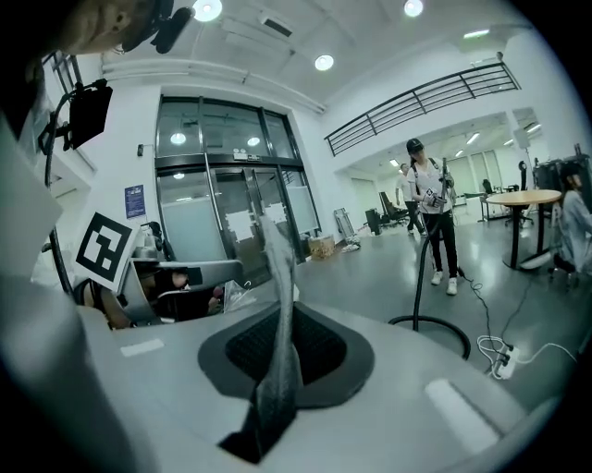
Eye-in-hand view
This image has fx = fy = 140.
Prompt: I wonder if the point at (402, 275) is further away from the camera than the point at (207, 239). Reply YES or NO.
Response: NO

Prompt: I'm trying to figure out how much farther back the point at (248, 253) is than the point at (355, 286). Any idea?
Response: The range offset of the point at (248, 253) beyond the point at (355, 286) is 0.88 meters.

Prompt: Which is closest to the camera between the point at (225, 117) and the point at (316, 129)?
Response: Weighing the point at (225, 117) against the point at (316, 129) for camera distance, the nearer is the point at (225, 117).

Prompt: How far is it from the point at (207, 239) over to the point at (316, 129)?
Response: Measured point to point, the point at (207, 239) and the point at (316, 129) are 4.75 meters apart.

